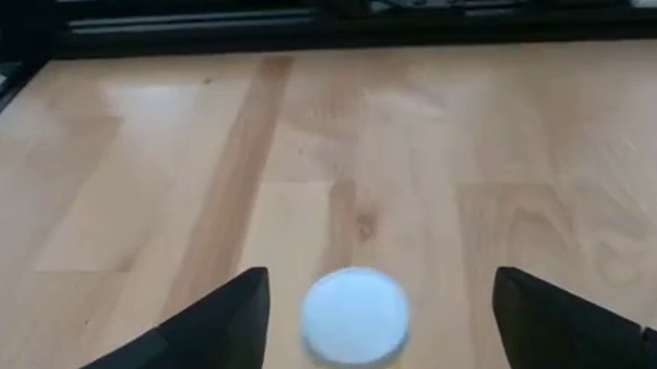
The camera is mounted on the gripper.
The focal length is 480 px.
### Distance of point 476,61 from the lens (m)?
It's roughly 0.296 meters from the lens.

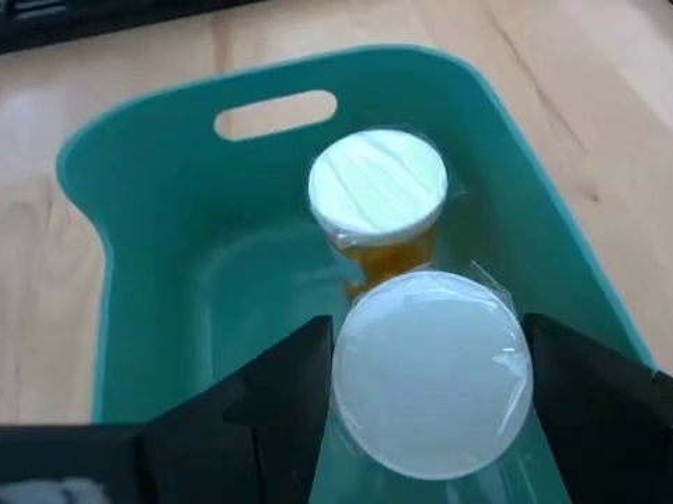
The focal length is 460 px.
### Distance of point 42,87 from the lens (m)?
It's roughly 0.313 meters from the lens.

